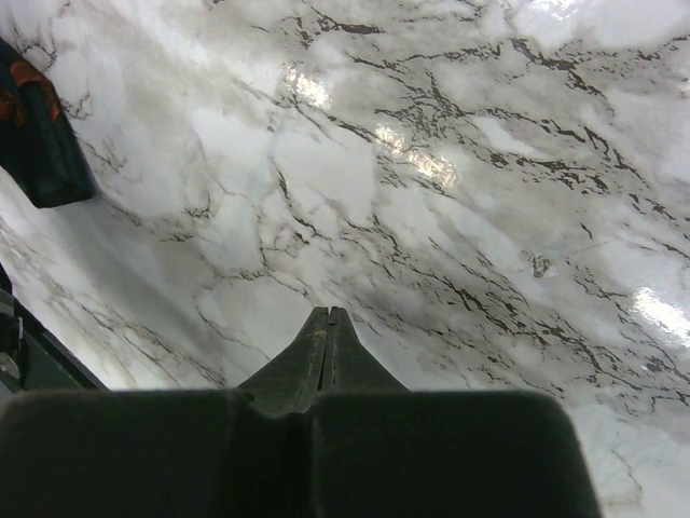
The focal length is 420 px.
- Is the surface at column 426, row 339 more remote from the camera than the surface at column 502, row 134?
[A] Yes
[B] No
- A
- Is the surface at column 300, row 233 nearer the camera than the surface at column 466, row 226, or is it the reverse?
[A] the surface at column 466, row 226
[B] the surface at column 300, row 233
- A
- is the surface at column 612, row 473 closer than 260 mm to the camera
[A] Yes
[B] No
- A
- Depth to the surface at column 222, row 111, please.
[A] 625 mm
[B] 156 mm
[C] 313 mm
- B
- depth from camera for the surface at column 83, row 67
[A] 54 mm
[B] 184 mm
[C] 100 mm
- B
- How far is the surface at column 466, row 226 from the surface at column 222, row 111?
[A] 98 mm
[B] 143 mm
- A
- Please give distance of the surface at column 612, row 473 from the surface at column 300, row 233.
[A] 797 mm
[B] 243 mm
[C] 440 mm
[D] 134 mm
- D
